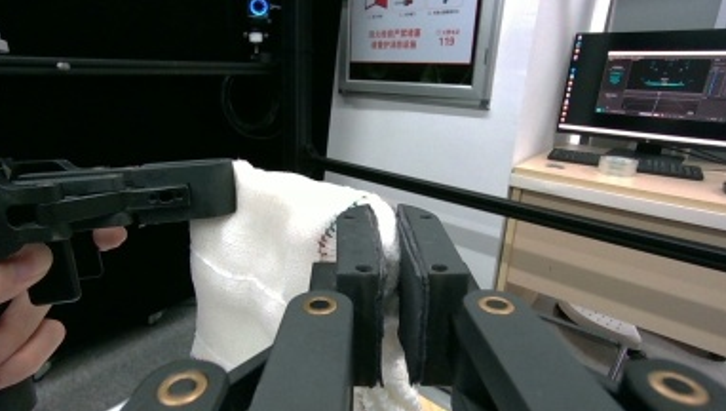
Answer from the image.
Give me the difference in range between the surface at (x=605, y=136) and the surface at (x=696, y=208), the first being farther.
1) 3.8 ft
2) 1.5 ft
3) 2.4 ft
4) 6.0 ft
2

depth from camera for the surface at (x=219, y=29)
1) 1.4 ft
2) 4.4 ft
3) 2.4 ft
2

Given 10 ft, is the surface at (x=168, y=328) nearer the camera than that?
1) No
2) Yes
2

